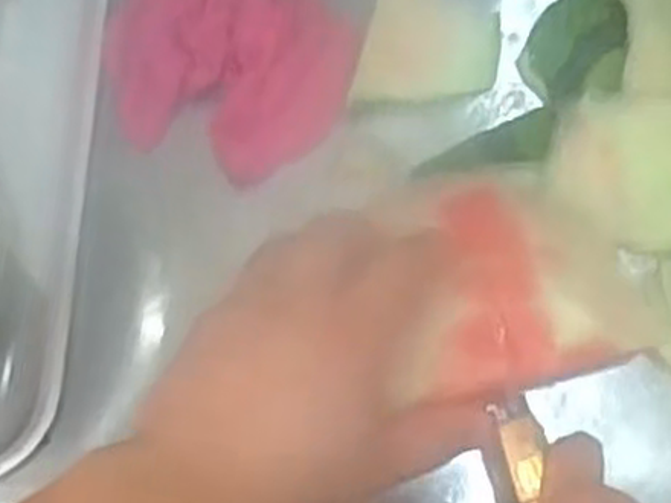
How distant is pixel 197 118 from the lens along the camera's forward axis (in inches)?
24.62

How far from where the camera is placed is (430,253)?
489 mm

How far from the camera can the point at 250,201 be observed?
24.78 inches

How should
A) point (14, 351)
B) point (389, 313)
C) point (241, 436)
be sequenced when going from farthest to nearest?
point (14, 351) > point (389, 313) > point (241, 436)

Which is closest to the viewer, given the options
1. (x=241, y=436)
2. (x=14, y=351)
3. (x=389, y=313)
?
(x=241, y=436)

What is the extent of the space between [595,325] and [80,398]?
29.5 centimetres

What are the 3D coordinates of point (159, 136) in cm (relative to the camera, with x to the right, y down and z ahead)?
(-9.8, -6.4, 62.4)

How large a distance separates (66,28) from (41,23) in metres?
0.013

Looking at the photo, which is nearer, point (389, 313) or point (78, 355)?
point (389, 313)

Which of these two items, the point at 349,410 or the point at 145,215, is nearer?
the point at 349,410

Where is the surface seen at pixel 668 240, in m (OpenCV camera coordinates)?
(0.184, -0.006, 0.602)

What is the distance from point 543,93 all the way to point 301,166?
143 mm

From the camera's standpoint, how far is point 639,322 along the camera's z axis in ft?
1.635

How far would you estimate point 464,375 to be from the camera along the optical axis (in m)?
0.463

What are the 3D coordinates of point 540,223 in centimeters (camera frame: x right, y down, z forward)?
(9.6, -1.3, 51.6)

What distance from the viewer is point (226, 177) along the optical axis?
24.71 inches

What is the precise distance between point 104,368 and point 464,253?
23.5 cm

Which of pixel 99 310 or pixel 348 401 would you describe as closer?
pixel 348 401

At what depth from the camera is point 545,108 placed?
615mm

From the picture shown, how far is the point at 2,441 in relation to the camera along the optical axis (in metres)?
0.585

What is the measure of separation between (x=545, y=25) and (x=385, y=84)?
0.097 metres

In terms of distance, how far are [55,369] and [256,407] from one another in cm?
23.8

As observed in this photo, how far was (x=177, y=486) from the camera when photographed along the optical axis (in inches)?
14.93
